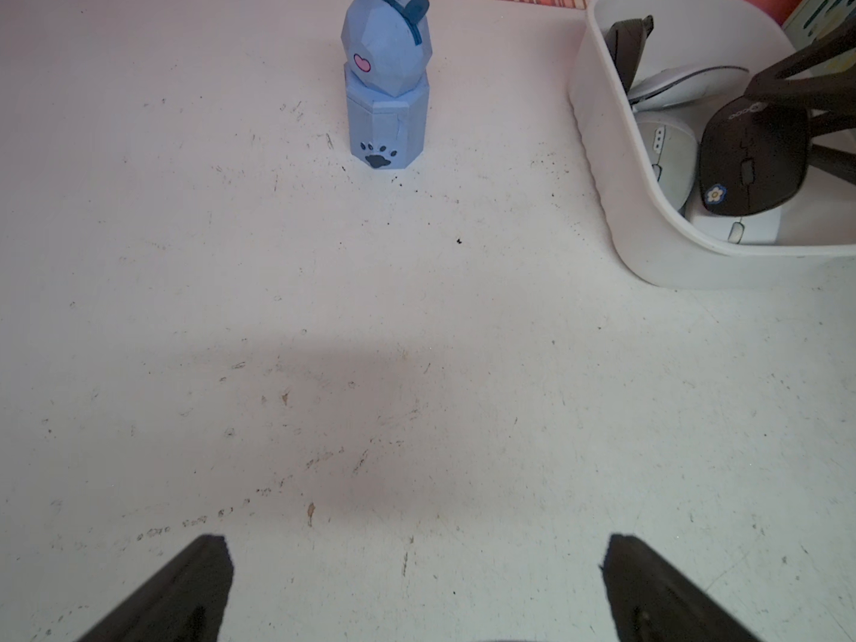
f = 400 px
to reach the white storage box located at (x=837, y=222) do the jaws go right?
Yep
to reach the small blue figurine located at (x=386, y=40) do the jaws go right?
Nope
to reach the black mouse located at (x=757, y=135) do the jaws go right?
Yep
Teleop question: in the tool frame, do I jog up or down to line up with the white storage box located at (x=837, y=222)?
Move the gripper up.
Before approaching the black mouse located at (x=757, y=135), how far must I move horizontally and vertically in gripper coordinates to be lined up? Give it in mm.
It's 235 mm right and 77 mm up.
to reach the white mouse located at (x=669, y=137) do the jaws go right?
Yep
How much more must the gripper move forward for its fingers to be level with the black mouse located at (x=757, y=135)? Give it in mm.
Around 240 mm forward.
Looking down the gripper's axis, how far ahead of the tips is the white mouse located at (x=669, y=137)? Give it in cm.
Roughly 26.6 cm.
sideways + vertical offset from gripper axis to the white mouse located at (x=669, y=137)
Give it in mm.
The gripper should go 190 mm right and 75 mm up.
